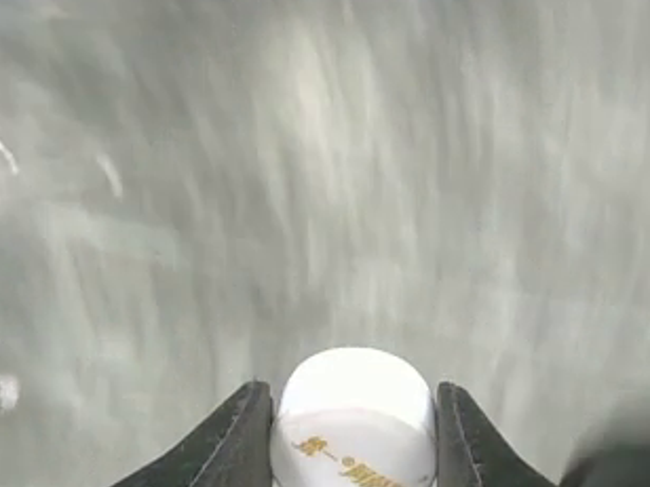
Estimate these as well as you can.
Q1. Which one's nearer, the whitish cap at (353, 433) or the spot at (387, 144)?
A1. The whitish cap at (353, 433)

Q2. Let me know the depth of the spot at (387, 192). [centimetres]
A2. 40.7 centimetres

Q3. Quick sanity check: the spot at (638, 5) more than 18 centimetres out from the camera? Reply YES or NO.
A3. YES

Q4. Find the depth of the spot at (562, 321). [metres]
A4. 0.413 metres

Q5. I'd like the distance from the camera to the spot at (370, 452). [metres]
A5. 0.136 metres

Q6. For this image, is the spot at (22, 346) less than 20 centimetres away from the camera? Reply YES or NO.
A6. NO

